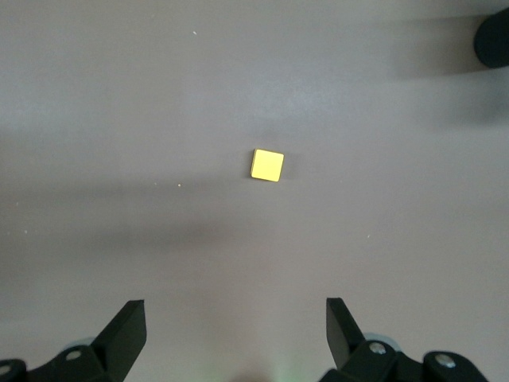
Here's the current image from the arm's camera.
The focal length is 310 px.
The block is approximately 5.6 cm in width.
